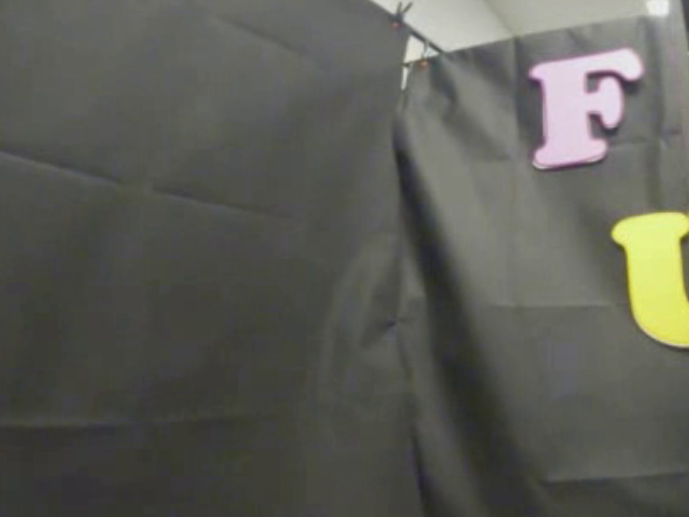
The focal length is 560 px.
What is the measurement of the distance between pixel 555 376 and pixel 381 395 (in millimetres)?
391

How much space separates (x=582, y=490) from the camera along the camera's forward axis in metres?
0.934

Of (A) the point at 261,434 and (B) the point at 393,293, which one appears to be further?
(B) the point at 393,293

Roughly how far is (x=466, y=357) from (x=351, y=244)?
1.274 feet

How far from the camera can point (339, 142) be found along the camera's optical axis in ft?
4.249

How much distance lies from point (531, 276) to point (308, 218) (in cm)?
50.8

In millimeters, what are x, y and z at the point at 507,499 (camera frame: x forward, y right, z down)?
(1036, 296, 588)

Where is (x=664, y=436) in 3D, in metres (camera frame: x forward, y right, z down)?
(0.856, 0.575, 0.404)

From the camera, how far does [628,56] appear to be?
1.181 metres

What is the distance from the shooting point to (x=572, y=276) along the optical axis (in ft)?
3.538

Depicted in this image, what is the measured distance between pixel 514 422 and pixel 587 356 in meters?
0.228

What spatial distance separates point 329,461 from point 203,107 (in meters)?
0.784

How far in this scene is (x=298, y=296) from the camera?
3.650 feet

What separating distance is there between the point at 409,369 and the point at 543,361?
1.059 feet

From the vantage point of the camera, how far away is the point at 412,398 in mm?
1217

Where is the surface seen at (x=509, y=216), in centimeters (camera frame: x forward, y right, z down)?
(122.8, 38.5, -11.2)

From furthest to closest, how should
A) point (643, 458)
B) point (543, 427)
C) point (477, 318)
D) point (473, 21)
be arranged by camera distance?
point (473, 21), point (477, 318), point (543, 427), point (643, 458)

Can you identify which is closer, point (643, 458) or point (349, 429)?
point (643, 458)

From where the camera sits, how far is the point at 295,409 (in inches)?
40.46

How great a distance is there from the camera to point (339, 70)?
4.355ft

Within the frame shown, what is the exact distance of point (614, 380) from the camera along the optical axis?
37.48 inches

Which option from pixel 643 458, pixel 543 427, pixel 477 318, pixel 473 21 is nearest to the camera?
pixel 643 458

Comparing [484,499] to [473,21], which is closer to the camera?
[484,499]
